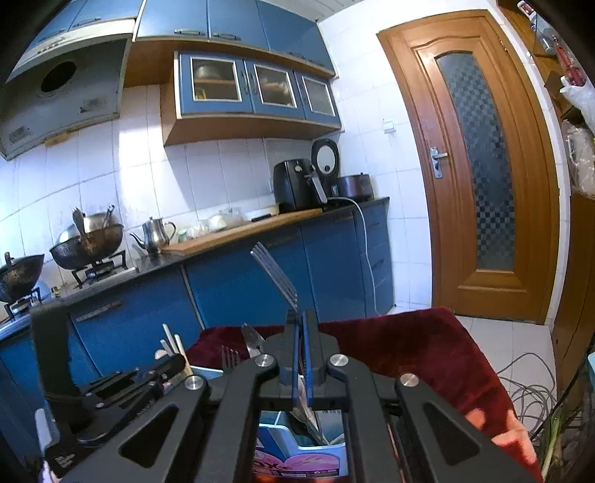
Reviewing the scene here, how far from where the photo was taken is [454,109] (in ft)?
2.687

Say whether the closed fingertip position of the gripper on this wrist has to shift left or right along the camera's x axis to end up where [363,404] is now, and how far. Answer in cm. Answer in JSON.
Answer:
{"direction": "right", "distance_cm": 1.8}

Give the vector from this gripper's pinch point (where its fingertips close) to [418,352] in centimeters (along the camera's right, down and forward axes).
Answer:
(19.6, 11.7, 18.4)

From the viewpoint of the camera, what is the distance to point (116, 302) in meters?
0.443

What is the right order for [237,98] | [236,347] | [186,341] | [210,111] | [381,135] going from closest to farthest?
[236,347] → [186,341] → [210,111] → [237,98] → [381,135]

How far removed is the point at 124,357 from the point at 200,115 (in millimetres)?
926

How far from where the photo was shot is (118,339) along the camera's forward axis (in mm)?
444

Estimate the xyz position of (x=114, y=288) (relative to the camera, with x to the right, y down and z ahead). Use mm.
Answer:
(-474, 78, 444)

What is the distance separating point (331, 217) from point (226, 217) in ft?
1.546

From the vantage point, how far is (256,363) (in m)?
0.075

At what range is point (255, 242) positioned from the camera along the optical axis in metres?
0.743

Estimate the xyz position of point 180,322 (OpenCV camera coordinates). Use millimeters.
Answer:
(-337, 186, 577)

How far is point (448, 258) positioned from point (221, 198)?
1.350 m

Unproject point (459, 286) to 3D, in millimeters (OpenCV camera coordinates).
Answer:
(979, 174, 1130)

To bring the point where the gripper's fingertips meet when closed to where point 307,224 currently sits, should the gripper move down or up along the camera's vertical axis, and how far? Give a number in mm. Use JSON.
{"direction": "up", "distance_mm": 170}

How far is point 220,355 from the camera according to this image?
42.0cm

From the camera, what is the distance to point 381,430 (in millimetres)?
45

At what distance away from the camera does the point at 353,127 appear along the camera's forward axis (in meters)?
1.329

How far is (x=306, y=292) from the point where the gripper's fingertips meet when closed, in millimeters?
799

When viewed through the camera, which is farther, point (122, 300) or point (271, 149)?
point (271, 149)

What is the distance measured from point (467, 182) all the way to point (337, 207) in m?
0.757

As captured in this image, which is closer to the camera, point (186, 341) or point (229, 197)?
point (186, 341)

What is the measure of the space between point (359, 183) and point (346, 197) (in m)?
0.121

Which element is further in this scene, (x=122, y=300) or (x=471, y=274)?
(x=471, y=274)

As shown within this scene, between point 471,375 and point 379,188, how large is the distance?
1.335m

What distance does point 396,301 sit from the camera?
153.0cm

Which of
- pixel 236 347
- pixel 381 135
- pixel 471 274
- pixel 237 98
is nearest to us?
pixel 236 347
